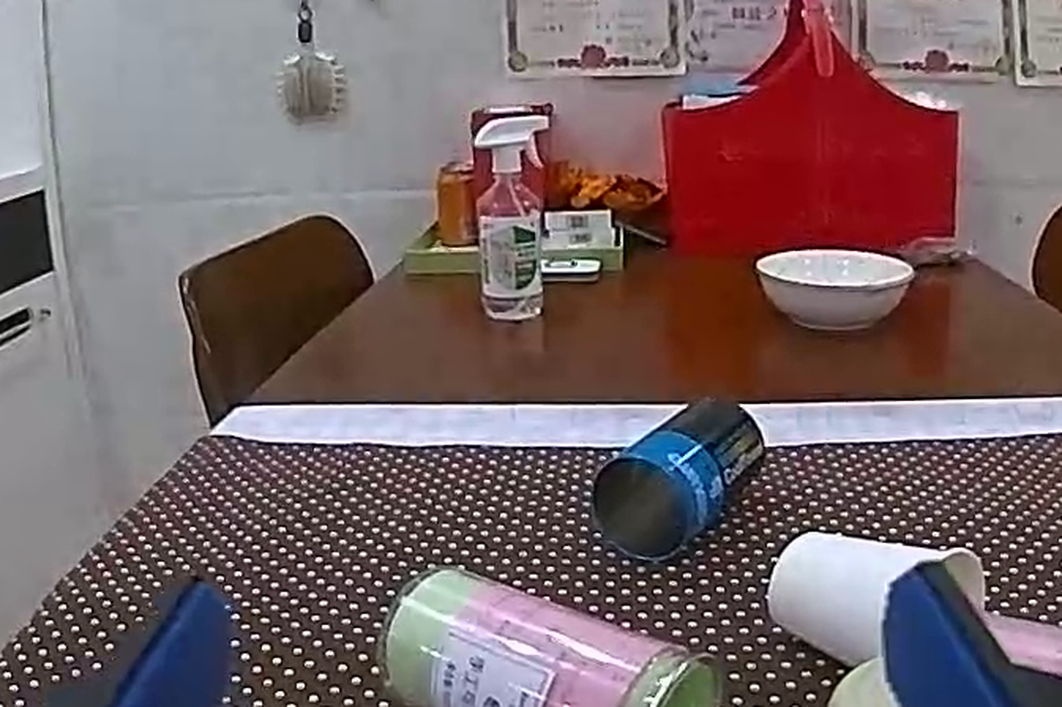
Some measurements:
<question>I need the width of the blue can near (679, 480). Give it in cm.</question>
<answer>6.7 cm.</answer>
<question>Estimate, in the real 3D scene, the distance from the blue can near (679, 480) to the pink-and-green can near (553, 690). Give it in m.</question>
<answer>0.203 m.</answer>
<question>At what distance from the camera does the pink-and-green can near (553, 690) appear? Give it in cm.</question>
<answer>34.7 cm.</answer>
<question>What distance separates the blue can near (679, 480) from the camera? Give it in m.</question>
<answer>0.530 m.</answer>
